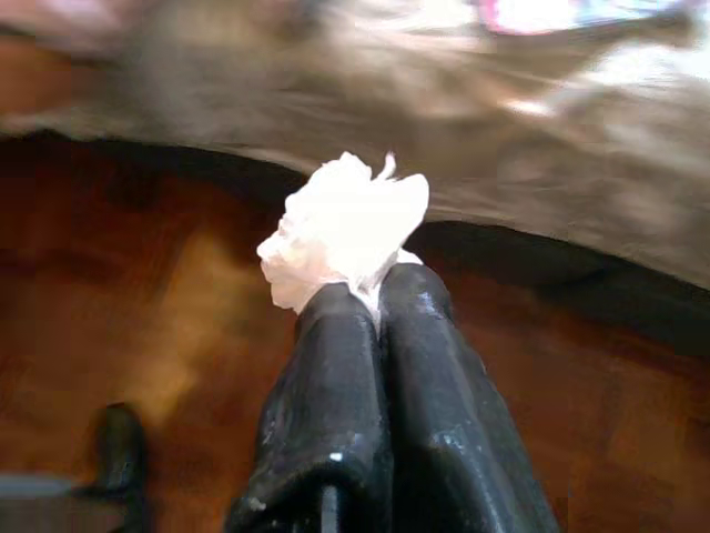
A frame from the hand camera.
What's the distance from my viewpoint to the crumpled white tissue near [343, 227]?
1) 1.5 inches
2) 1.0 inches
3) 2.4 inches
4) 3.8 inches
4
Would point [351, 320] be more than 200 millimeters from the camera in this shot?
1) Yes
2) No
2
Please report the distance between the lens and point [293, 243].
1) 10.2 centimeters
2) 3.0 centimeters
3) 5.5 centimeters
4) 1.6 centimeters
1
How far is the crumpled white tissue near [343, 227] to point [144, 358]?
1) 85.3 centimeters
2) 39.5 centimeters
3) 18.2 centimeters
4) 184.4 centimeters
1
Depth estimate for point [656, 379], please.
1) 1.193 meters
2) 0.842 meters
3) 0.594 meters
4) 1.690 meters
2
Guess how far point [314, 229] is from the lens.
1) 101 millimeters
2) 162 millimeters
1
